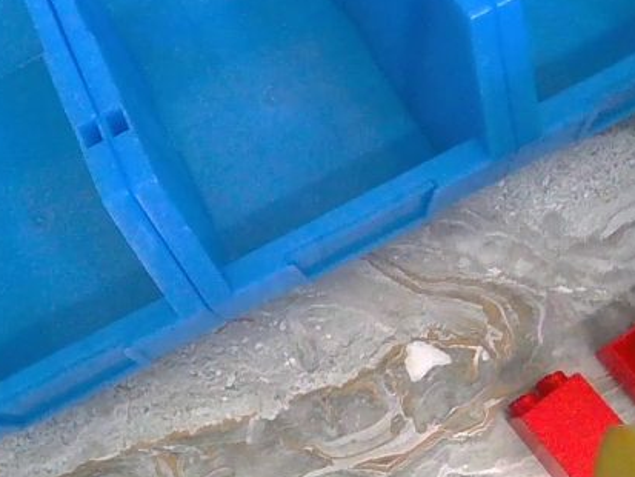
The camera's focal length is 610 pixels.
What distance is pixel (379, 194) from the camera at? 27.1 centimetres from the camera.
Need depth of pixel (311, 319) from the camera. I'd say 31.2 centimetres.
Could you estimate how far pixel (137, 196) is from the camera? Roughly 21.2 centimetres from the viewpoint.
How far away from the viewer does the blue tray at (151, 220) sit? Around 21.9 centimetres.
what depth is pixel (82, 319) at That's 31.8 centimetres.
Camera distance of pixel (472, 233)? It's 31.8 centimetres away.
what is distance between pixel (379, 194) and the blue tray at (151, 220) It comes to 10.3 centimetres.
